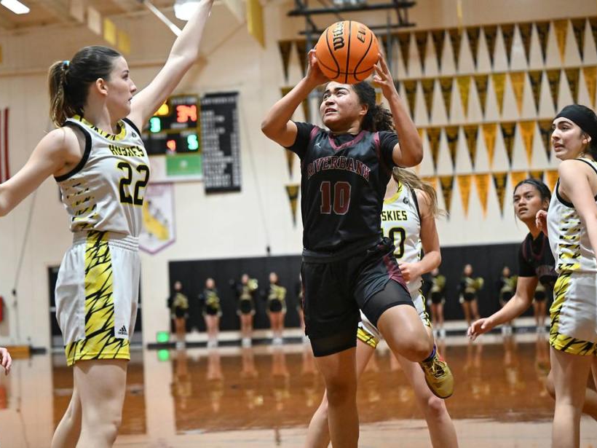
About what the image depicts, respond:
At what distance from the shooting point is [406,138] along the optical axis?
321cm

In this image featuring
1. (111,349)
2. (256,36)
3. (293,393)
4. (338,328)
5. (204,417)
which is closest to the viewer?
(111,349)

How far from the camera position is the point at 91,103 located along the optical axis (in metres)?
2.99

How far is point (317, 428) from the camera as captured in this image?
392 centimetres

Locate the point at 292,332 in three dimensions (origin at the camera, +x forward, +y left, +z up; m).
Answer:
(16.75, 0.13, -2.28)

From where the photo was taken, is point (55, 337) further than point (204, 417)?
Yes

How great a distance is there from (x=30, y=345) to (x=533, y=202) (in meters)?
15.2

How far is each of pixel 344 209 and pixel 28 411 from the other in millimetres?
5165

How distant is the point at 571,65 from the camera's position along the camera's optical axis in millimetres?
16521

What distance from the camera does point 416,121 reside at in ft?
54.9

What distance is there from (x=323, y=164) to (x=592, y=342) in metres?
1.39

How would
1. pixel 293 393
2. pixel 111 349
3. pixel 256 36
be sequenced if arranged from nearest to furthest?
pixel 111 349, pixel 293 393, pixel 256 36

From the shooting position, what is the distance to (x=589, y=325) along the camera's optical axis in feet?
11.3

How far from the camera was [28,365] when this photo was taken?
46.2 ft

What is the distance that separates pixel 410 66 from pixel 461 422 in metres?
12.2

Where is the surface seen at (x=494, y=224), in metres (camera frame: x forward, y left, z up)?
(16.71, -4.11, 0.00)

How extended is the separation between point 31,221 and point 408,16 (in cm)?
935

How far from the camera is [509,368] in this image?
9.38m

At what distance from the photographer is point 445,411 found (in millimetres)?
3895

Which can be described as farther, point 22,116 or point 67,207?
point 22,116

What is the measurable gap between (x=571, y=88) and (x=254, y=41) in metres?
6.75

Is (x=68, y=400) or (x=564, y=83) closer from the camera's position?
(x=68, y=400)

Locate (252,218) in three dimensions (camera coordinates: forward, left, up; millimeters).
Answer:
(17244, 984, 126)
